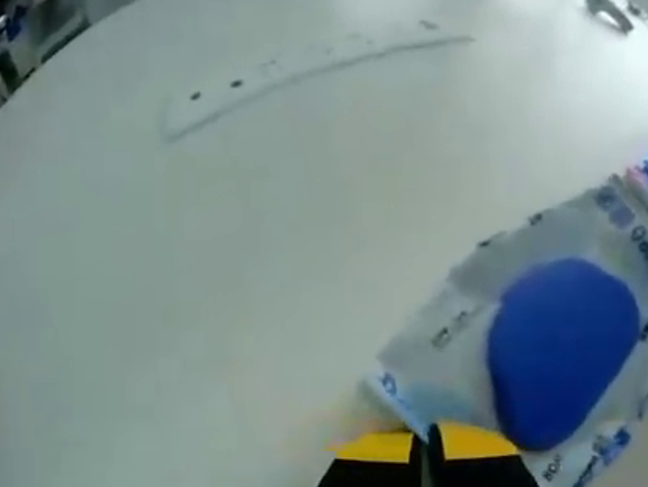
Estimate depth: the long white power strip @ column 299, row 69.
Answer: roughly 0.242m
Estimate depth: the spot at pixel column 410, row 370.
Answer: roughly 0.122m
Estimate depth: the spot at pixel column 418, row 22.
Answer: roughly 0.286m
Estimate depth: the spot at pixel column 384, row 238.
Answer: roughly 0.166m
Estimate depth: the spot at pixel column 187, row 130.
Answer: roughly 0.219m
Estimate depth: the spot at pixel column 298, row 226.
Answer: roughly 0.173m
